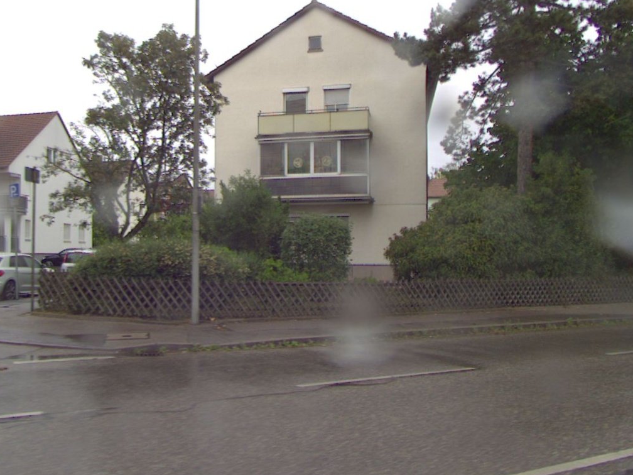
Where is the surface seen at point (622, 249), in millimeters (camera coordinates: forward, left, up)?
(22665, -10097, -393)

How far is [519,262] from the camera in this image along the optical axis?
2084 centimetres

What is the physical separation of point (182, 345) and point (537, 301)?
38.8 feet

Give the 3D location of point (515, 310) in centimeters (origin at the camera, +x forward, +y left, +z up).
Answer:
(1679, -498, -178)

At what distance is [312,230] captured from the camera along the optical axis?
15976mm

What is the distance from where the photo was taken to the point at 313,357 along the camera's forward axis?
1613cm

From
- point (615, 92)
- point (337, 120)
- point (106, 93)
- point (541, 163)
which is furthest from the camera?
point (337, 120)

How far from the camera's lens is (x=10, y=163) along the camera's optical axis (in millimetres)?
39748

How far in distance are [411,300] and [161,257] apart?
6.57 metres

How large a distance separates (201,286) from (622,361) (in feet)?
25.4

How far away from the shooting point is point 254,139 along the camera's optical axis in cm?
2751

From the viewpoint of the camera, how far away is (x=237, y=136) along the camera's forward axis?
27.5 metres

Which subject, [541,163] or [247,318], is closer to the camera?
[247,318]

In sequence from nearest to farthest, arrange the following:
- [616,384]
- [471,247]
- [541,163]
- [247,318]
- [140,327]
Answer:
1. [616,384]
2. [140,327]
3. [247,318]
4. [471,247]
5. [541,163]

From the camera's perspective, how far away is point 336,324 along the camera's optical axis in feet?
41.6

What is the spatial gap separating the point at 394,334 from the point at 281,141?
49.5 feet

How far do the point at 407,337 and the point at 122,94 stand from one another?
9.45m

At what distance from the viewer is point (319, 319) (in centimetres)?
1340

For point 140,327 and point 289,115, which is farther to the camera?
point 289,115

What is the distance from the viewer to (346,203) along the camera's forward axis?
26992mm

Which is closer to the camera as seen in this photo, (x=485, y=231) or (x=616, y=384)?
(x=616, y=384)

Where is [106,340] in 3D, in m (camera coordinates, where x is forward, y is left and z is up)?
(10.16, 3.59, -1.69)

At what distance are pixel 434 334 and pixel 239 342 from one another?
174 inches
